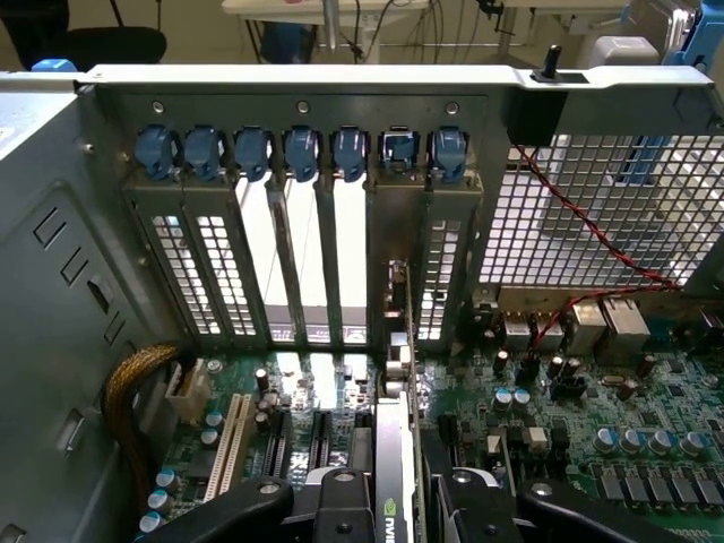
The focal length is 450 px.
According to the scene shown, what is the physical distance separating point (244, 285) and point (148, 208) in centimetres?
5.7

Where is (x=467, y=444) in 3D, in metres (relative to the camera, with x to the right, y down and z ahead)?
(0.052, 0.081, 0.215)

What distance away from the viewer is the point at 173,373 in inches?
9.21

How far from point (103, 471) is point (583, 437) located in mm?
217

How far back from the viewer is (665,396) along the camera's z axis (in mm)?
233

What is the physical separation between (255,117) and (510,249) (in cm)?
13.6

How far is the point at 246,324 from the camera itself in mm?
244

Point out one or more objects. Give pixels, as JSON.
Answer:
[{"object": "red wire", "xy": [580, 214]}, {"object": "braided cable", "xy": [130, 386]}, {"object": "gpu", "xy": [393, 453]}]

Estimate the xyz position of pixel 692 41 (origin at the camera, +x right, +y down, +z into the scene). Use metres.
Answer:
(0.202, -0.143, 0.268)

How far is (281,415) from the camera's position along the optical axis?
0.218 meters

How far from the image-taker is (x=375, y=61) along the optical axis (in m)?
1.413

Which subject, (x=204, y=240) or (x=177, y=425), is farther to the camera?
(x=177, y=425)

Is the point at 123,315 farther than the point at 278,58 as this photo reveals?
No

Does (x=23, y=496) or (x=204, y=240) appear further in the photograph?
(x=204, y=240)

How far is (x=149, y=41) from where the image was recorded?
6.374 feet

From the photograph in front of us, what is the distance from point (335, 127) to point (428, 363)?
0.455ft

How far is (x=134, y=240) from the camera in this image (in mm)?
197

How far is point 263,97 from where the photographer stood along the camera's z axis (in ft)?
0.553
